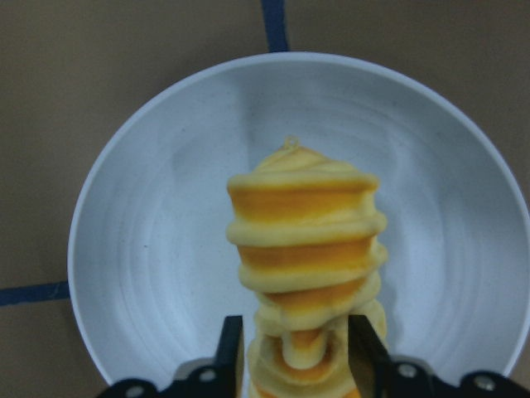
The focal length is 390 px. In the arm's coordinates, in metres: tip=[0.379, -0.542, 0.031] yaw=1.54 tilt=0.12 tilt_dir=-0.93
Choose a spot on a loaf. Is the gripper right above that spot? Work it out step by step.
Loaf: pixel (302, 241)
Where the gripper would land: (295, 337)
Offset right in the image ≈ 0.004 m
Offset up in the image ≈ 0.046 m
Image right, in the arm's axes = (cos(yaw), sin(yaw)) = (cos(1.54), sin(1.54)) = (0.031, 1.000)
Image up, in the arm's axes = (-sin(yaw), cos(yaw)) = (-1.000, 0.031)
Move = offset right × image right + offset up × image up = 0.004 × (0.031, 1.000) + 0.046 × (-1.000, 0.031) = (-0.046, 0.005) m
New position = tip + move = (0.379, -0.542) + (-0.046, 0.005) = (0.333, -0.537) m
Length of the move = √((-0.046)² + 0.005²) = 0.046 m
Lined up (within 0.02 m)? 0.046 ≥ 0.02, so no
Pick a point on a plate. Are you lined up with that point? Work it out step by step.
Plate: pixel (166, 233)
Where the gripper would land: (295, 337)
Offset right in the image ≈ -0.064 m
Offset up in the image ≈ 0.036 m
Image right, in the arm's axes = (cos(yaw), sin(yaw)) = (cos(1.54), sin(1.54)) = (0.031, 1.000)
Image up, in the arm's axes = (-sin(yaw), cos(yaw)) = (-1.000, 0.031)
Move = offset right × image right + offset up × image up = -0.064 × (0.031, 1.000) + 0.036 × (-1.000, 0.031) = (-0.038, -0.063) m
New position = tip + move = (0.379, -0.542) + (-0.038, -0.063) = (0.341, -0.605) m
Length of the move = √((-0.038)² + (-0.063)²) = 0.074 m
Lined up (within 0.02 m)? 0.074 ≥ 0.02, so no
